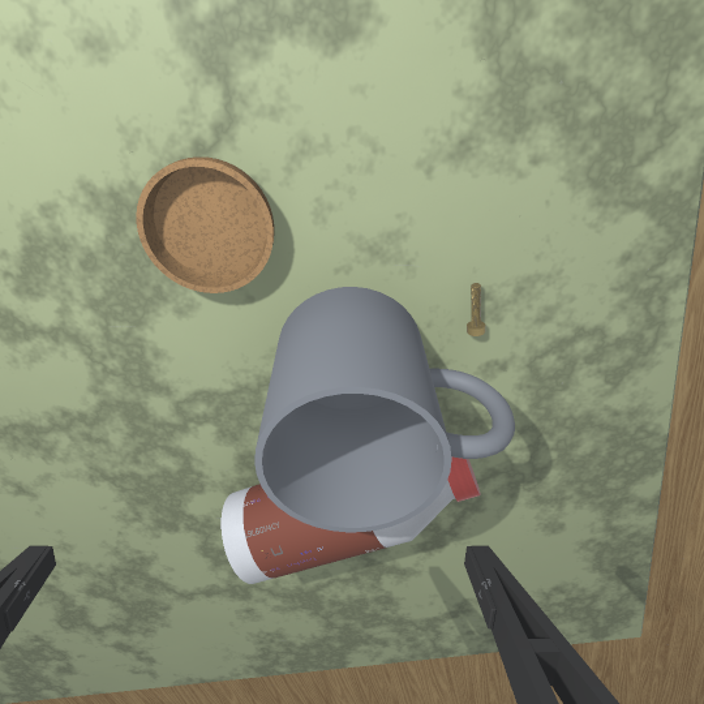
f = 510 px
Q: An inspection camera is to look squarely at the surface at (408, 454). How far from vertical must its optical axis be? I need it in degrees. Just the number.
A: 90
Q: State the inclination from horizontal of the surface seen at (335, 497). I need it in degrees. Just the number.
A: 90
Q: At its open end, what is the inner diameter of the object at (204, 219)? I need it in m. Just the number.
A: 0.057
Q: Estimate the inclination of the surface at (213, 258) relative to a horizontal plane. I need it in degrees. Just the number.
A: 0
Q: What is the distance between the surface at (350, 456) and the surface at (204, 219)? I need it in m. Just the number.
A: 0.140
